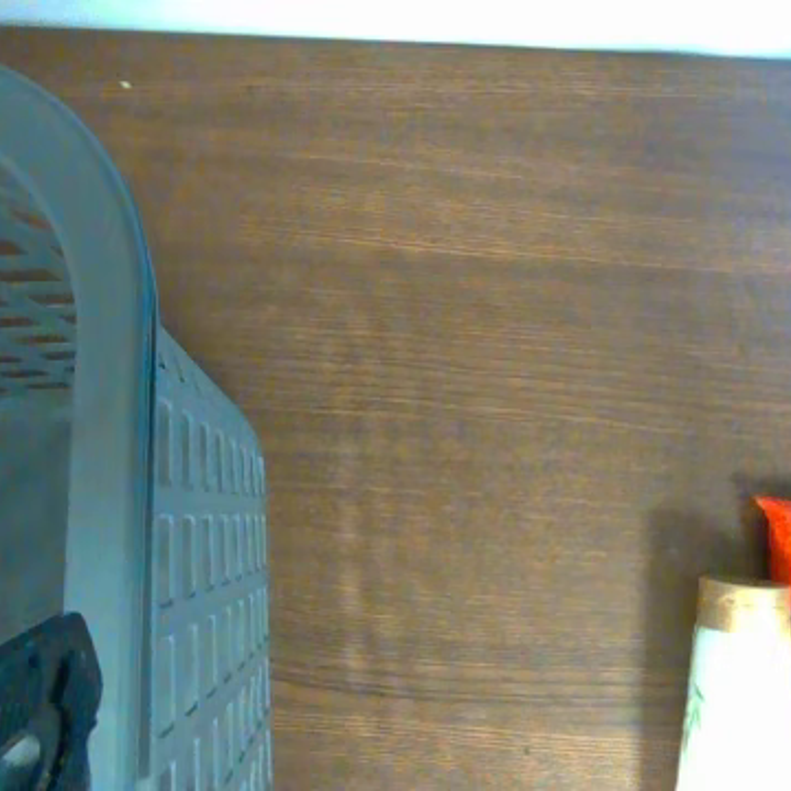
What's the sideways correction so the jaws line up with the grey plastic basket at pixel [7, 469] in cm?
Answer: left: 27.1 cm
Camera distance of the grey plastic basket in cm?
Answer: 43.0 cm
